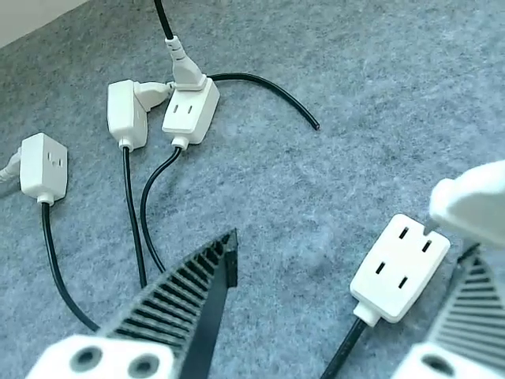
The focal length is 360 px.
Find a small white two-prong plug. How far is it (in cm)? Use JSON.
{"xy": [473, 202], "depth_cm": 9.0}
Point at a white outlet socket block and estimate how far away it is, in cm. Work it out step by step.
Location: (398, 268)
Opposite edges: (371, 309), (424, 227)
Size in pixels = sqrt((424 - 371)^2 + (309 - 227)^2) = 98 px
True size ≈ 4.9 cm
Depth = focal length * true size / size in pixels = 360 * 4.9 / 98 = 18.0 cm
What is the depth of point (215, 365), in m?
0.20
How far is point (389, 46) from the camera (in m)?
0.25
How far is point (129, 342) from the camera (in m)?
0.08
